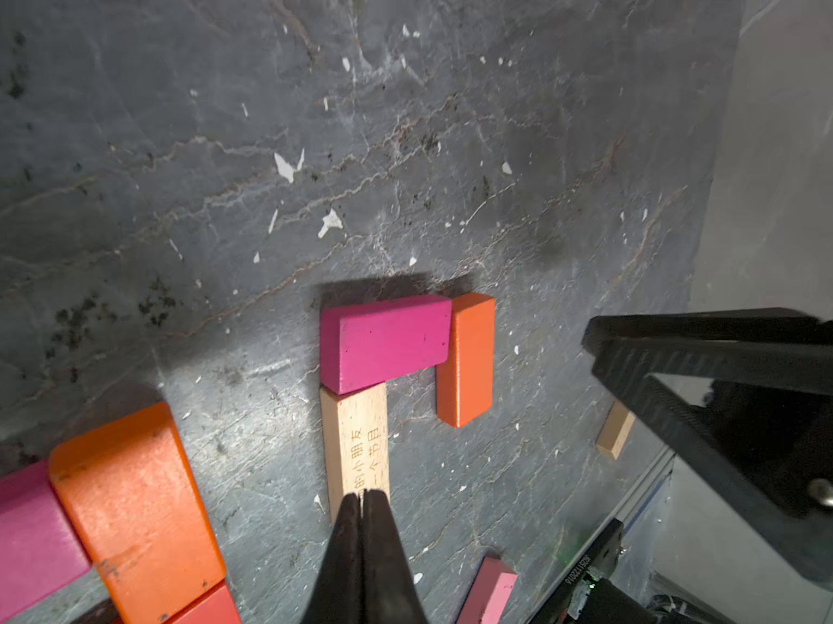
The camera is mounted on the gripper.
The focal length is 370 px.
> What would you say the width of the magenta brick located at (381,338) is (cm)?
~3.1 cm
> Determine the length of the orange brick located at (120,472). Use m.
~0.060 m
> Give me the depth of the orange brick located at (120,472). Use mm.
~95 mm
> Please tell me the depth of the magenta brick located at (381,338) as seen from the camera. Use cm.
~13.9 cm
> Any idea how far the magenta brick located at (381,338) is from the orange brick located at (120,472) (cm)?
~8.8 cm
